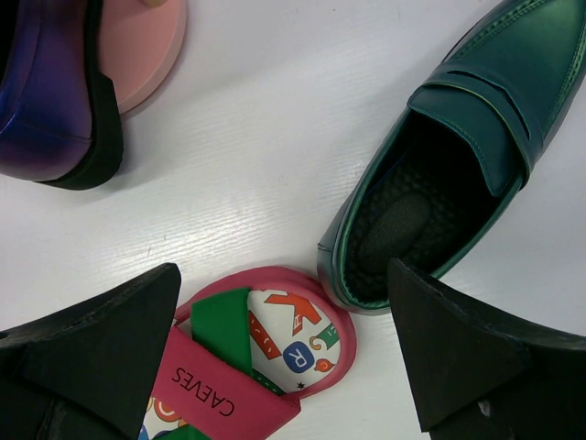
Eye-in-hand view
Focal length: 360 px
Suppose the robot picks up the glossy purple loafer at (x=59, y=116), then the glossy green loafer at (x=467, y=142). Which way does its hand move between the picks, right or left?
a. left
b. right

b. right

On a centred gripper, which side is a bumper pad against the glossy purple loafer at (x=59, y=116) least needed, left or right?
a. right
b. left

a. right

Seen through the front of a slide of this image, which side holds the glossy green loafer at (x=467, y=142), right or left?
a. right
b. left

a. right

